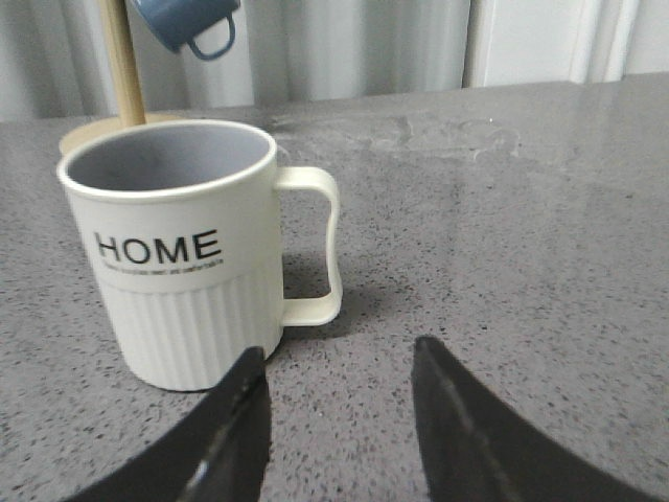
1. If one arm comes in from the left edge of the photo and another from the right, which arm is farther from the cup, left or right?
Right.
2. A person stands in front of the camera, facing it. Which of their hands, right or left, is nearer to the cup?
Right.
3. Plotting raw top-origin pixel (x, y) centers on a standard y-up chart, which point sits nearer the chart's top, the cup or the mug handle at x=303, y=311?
The mug handle.
